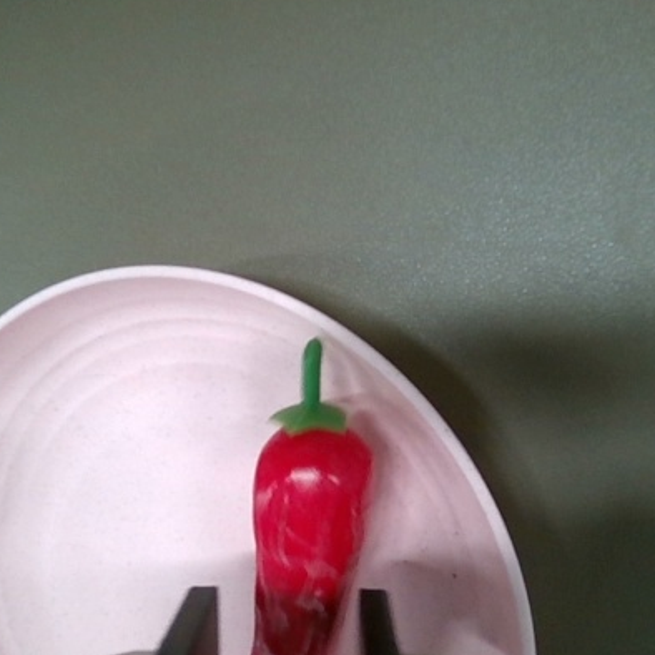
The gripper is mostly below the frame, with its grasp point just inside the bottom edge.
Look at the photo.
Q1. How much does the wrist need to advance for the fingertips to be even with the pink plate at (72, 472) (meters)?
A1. 0.04 m more.

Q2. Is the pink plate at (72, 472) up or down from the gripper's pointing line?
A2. It's up.

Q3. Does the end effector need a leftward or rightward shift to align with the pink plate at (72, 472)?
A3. Left, as far as I can tell.

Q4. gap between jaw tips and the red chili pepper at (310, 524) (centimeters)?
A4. 3 cm from the fingertips.

